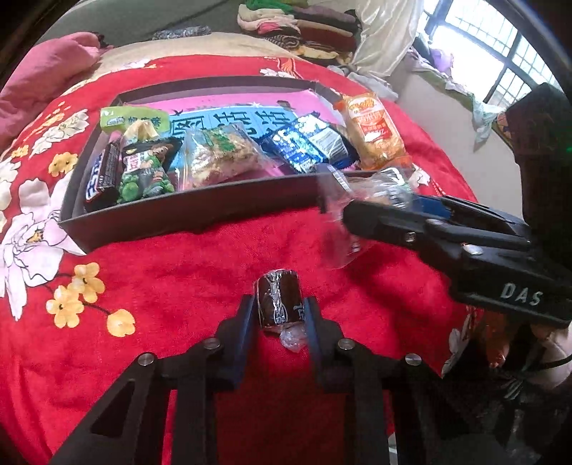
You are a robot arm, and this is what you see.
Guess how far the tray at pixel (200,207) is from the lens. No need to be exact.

13 centimeters

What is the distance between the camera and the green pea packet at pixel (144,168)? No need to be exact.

12 centimeters

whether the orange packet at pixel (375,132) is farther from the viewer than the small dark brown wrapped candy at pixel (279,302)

yes

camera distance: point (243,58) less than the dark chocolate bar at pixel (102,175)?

no

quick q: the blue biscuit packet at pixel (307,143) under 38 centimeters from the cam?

yes

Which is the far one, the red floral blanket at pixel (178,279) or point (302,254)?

point (302,254)

